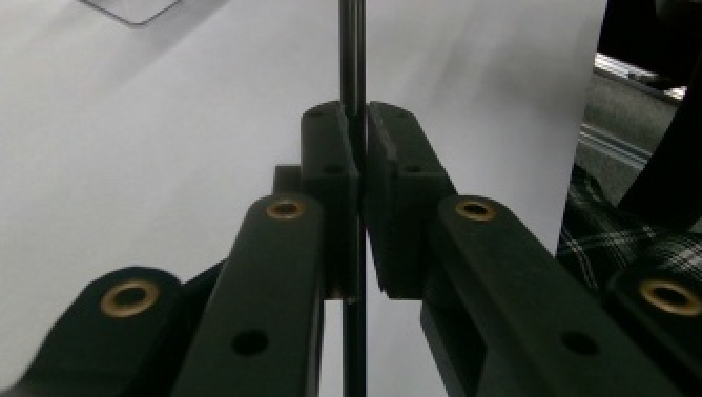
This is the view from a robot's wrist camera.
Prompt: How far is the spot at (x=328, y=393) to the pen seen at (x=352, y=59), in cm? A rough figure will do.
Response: ~13 centimetres

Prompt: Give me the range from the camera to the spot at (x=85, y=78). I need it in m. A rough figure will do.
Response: ~0.25 metres

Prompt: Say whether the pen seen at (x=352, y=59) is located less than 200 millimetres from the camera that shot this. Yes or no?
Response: Yes

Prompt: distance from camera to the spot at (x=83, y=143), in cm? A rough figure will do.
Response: ~22 centimetres

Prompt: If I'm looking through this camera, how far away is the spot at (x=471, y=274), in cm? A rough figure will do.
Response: ~7 centimetres

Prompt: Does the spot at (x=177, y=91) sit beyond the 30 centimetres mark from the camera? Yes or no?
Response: No

